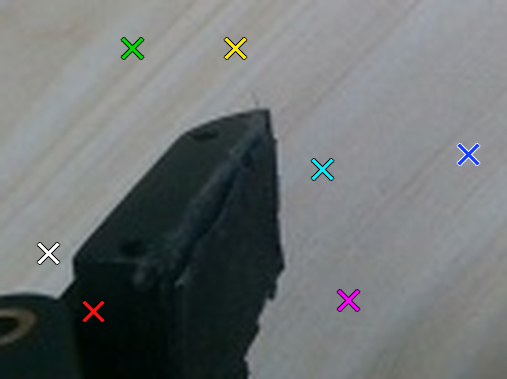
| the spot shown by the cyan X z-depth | 15 centimeters |
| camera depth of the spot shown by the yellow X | 17 centimeters |
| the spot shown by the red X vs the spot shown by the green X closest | the spot shown by the red X |
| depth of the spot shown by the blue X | 15 centimeters |
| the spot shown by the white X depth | 16 centimeters |
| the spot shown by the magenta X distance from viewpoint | 14 centimeters |
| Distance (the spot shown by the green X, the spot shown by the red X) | 11 centimeters |
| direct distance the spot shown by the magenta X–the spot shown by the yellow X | 6 centimeters |
